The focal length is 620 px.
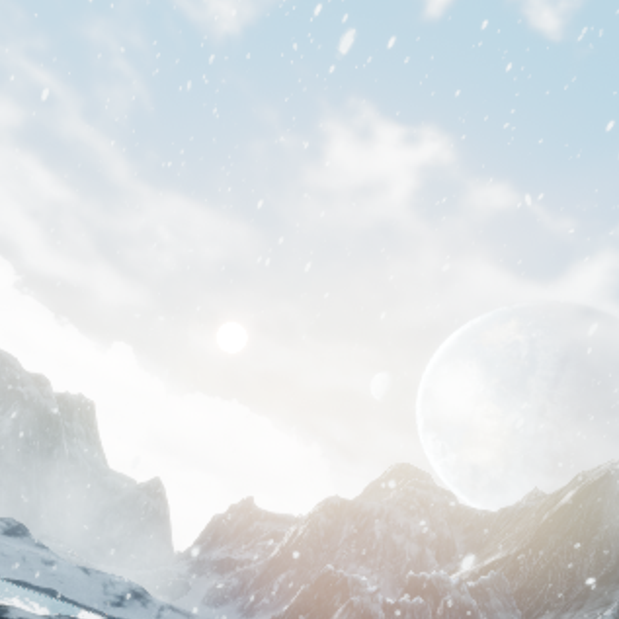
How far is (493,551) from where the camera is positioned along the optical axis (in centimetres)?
4664

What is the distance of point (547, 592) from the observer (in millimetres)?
40159

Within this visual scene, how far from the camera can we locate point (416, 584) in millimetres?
39372

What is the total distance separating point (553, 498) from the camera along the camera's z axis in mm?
52096

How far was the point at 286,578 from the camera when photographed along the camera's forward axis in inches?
2944

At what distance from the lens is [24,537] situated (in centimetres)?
5424

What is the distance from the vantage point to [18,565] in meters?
47.8

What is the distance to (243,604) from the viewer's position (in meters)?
73.5

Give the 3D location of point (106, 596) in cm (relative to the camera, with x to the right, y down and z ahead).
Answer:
(-1710, 2428, 4877)

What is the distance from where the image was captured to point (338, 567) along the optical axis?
74.8 meters
